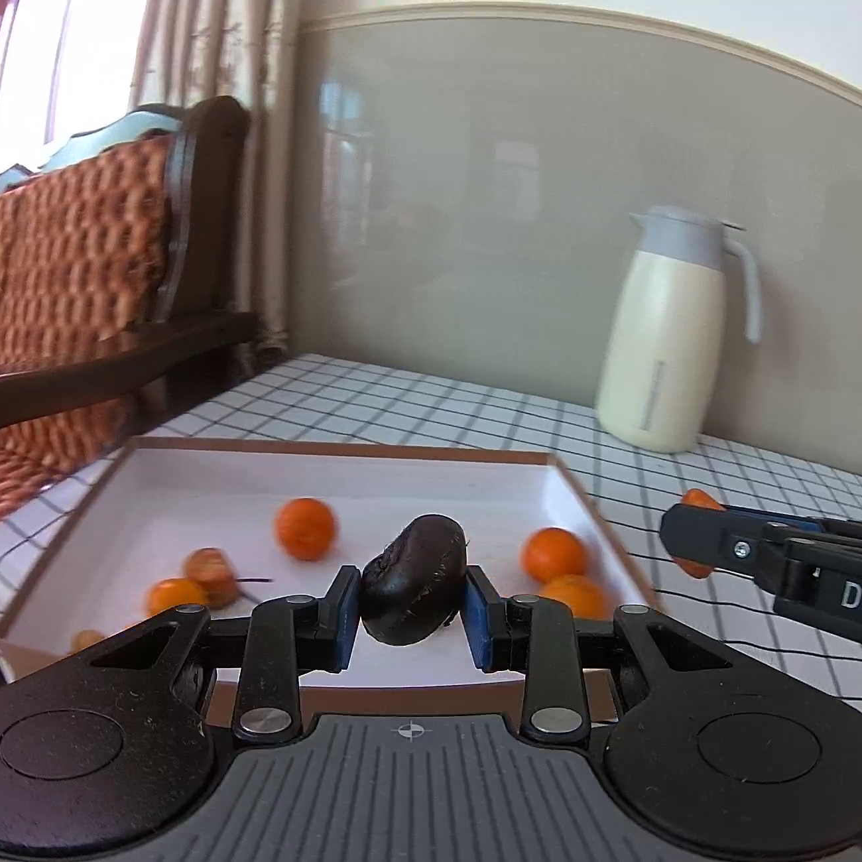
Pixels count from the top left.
**Please determine how far apart the cream thermos jug at <664, 351> and the dark brown wrinkled fruit at <413, 585> are. Use mm. Leave out the unit.**
456

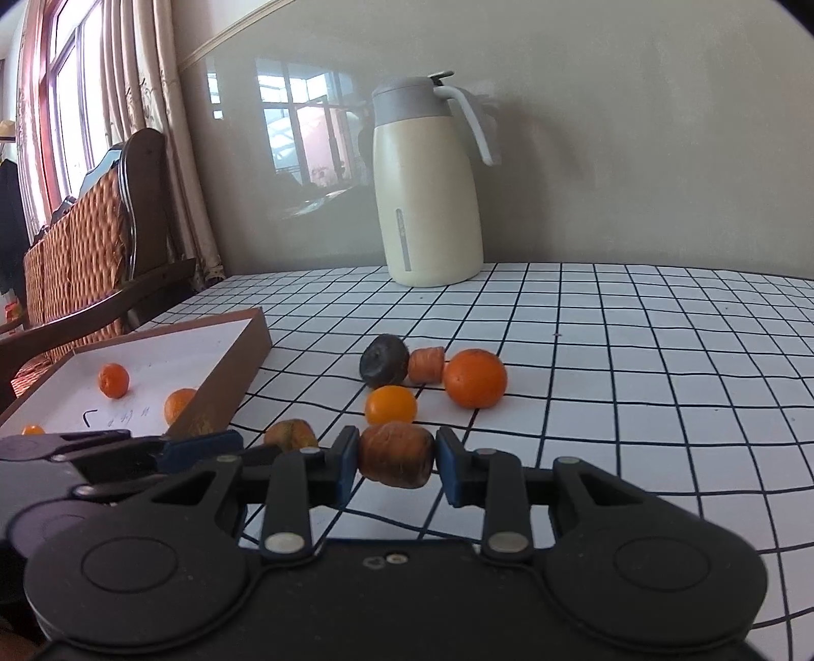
**Please determine how far apart the orange at <476, 380> and the brown rough fruit at <397, 453> are. Use mm. Leave out the unit.**
129

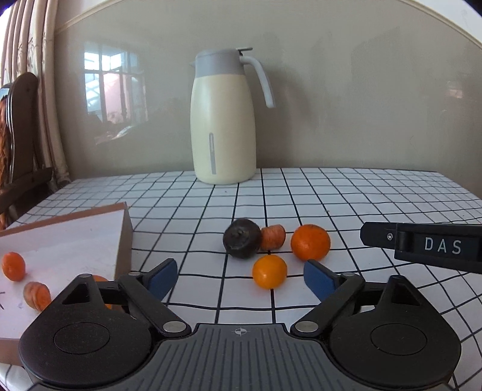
**Please determine how far apart the small smooth orange at <270, 269> and the dark round fruit at <241, 238> are. Use mm. Leave out the unit.**
55

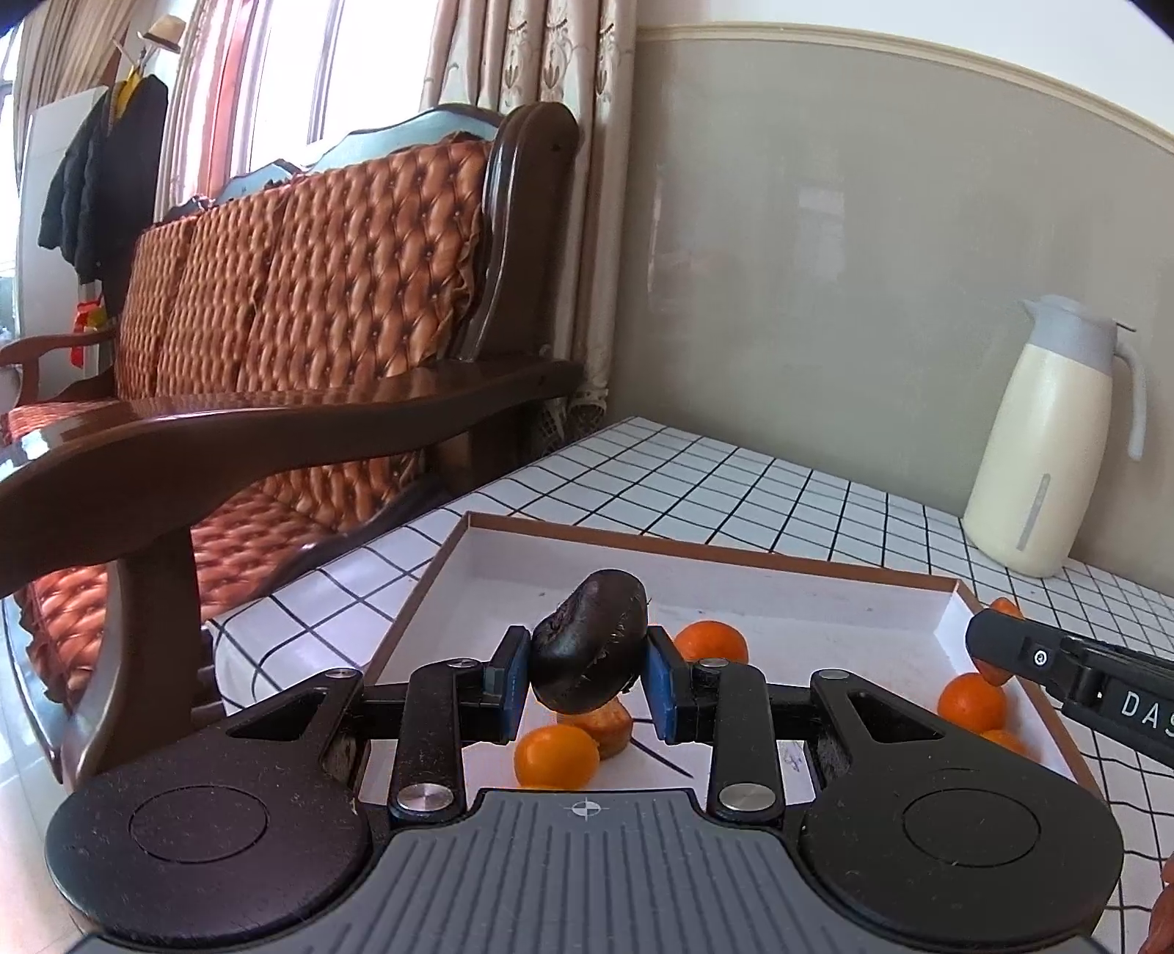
**Please determine how far apart the cream thermos jug at <1045, 448> and the shallow white tray at <894, 627> are. Use mm. Leave out the unit.**
266

